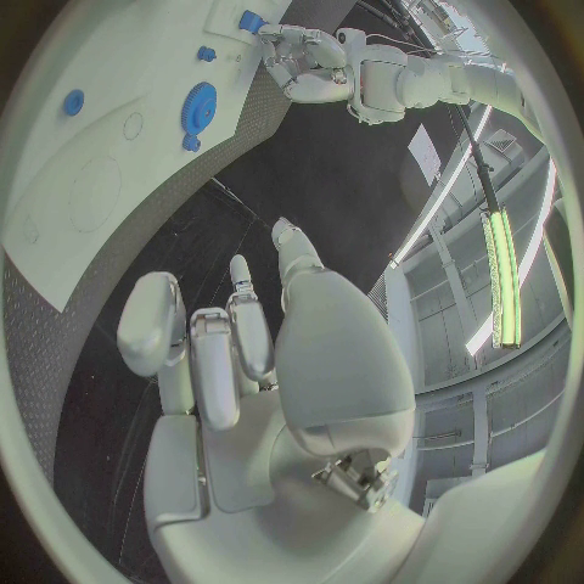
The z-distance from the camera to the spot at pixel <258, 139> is 46.5 cm.
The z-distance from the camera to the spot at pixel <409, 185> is 81.0 cm.
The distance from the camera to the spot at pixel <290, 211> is 95.3 cm.
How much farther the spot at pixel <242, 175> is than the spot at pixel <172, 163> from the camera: 68.5 cm.
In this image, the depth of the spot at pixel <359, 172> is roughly 81.9 cm.
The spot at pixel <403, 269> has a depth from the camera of 286.3 cm.
